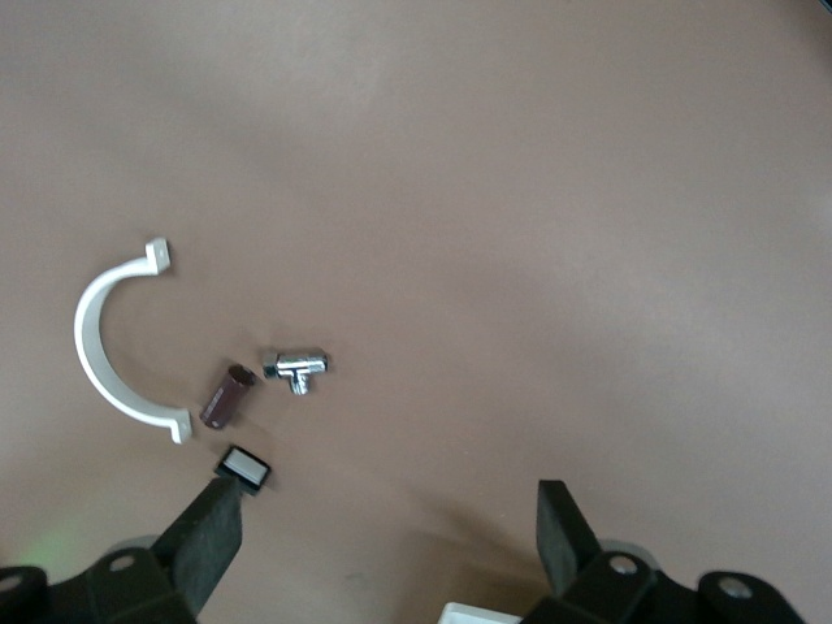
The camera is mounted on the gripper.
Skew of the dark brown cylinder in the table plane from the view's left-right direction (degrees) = 56
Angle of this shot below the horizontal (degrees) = 74
